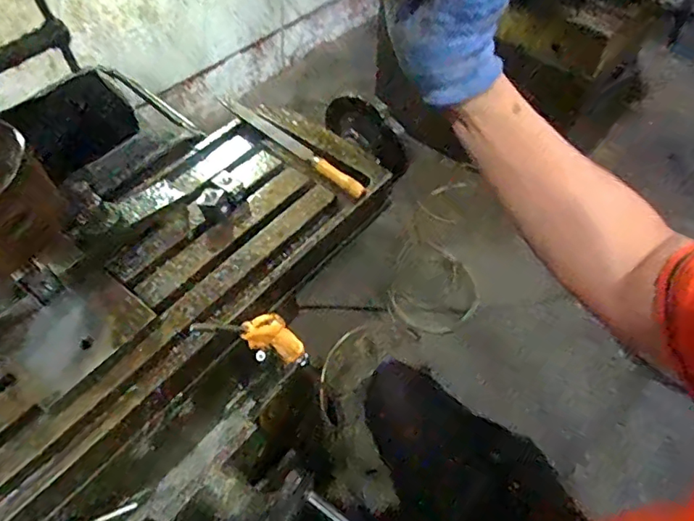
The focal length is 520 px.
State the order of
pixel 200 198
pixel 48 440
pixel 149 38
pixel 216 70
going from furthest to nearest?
pixel 216 70 > pixel 149 38 > pixel 200 198 > pixel 48 440

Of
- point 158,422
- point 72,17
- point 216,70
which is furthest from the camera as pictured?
point 216,70

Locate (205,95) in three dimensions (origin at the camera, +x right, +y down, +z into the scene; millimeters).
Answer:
(-561, -653, 2051)

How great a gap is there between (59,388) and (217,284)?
18.1cm

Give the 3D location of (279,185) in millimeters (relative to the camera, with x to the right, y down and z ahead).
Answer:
(-85, -94, 654)

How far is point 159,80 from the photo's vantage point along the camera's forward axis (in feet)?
6.12

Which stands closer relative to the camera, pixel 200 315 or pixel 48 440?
pixel 48 440

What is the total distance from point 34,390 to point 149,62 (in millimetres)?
1570

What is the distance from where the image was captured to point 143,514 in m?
0.59

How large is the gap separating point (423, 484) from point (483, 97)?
573 millimetres

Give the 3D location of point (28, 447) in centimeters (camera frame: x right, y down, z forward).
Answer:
(-28.8, 16.9, 46.4)

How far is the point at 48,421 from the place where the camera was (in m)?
0.47

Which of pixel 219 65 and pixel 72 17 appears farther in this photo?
pixel 219 65

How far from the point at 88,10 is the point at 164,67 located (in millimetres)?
343

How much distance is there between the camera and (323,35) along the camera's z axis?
2.32m

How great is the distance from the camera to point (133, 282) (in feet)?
1.86

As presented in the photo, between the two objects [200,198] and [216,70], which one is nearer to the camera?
[200,198]

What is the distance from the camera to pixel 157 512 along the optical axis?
596 millimetres

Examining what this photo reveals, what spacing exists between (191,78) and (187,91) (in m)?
0.06

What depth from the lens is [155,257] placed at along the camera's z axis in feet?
1.94

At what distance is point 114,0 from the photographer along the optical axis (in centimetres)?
157.5

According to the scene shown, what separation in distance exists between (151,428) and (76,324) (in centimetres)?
12.9

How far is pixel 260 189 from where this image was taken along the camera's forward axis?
64.7 centimetres
